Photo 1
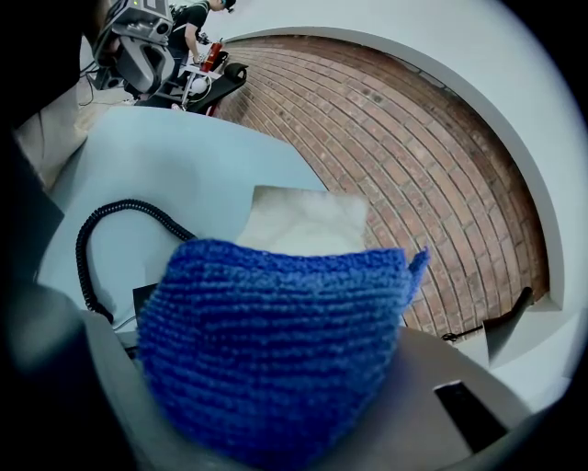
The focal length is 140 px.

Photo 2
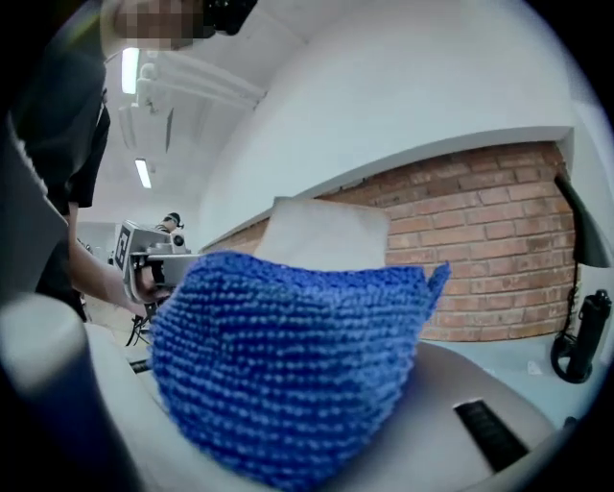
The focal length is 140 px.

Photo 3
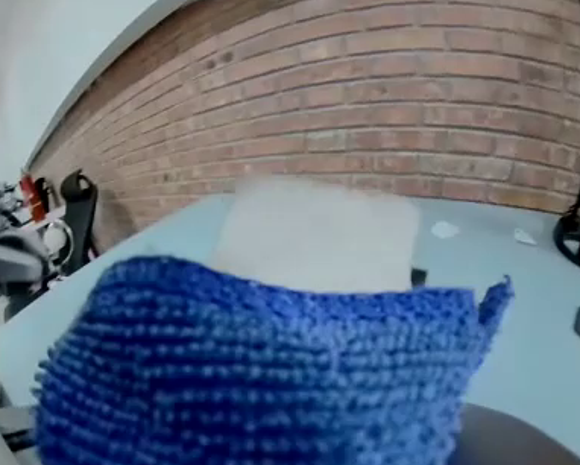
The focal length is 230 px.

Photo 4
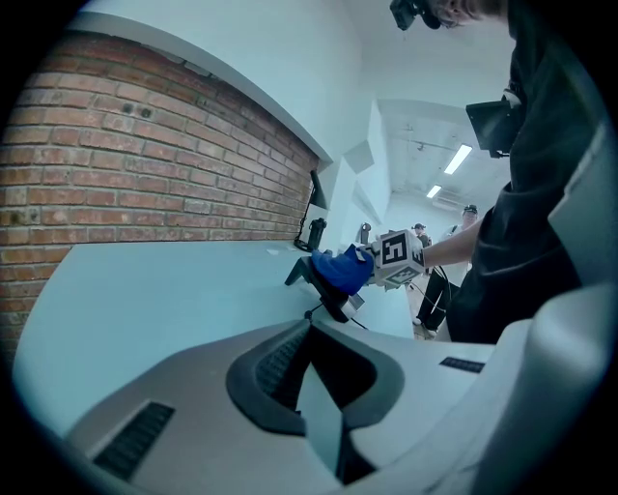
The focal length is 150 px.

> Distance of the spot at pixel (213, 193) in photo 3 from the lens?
859 mm
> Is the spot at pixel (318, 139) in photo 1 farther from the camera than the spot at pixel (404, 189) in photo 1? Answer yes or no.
Yes
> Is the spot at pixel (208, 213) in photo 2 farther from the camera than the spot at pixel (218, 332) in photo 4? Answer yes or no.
Yes
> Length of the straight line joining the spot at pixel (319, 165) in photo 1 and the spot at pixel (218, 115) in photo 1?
1893 mm
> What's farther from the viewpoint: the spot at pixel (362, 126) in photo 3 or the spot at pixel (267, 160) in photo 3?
The spot at pixel (267, 160) in photo 3
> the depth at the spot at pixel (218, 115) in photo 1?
1404 mm
